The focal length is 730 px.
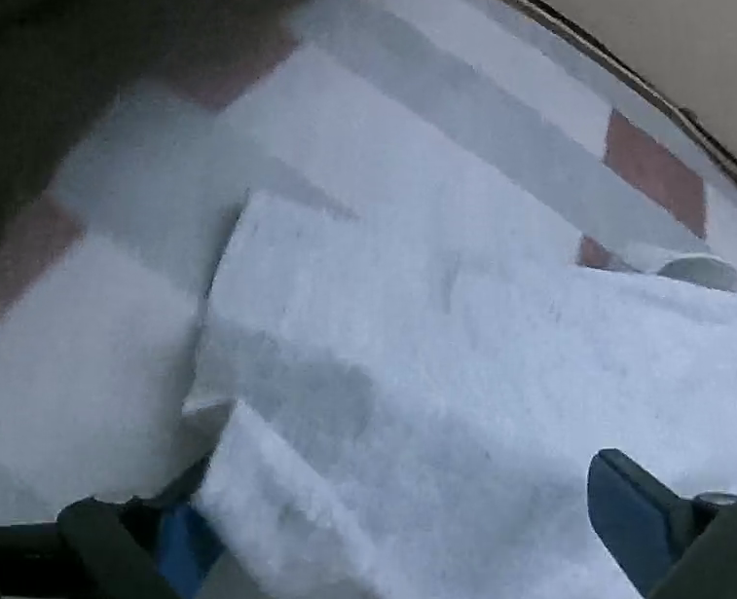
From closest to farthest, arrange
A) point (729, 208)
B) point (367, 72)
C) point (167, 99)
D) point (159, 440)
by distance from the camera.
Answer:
point (159, 440)
point (167, 99)
point (367, 72)
point (729, 208)

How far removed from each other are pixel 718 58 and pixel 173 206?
0.382 m

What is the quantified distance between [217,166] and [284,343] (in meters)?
0.077

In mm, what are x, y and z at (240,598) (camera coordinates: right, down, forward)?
(-29, 66, 149)

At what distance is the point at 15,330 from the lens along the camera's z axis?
16.3 cm

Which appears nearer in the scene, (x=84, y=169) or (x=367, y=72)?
(x=84, y=169)

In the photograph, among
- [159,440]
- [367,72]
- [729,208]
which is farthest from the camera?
[729,208]

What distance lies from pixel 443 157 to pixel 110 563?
0.779 feet

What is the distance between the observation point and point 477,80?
1.160 ft

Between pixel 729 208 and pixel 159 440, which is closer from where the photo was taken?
pixel 159 440

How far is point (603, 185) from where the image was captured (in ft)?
1.151

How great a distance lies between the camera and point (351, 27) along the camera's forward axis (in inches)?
12.82

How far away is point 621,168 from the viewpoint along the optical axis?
14.68 inches

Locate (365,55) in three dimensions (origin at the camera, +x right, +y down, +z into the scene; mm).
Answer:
(-2, -111, 317)

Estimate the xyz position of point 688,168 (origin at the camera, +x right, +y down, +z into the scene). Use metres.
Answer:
(0.202, -0.084, 0.425)

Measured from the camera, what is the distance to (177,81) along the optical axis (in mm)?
246

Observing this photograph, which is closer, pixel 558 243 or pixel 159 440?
pixel 159 440

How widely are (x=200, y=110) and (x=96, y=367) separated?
110mm

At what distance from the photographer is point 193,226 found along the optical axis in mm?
210

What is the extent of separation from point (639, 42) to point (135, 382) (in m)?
0.412

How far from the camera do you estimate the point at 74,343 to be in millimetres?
170

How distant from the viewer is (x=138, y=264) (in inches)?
7.61

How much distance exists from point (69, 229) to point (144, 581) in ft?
0.435
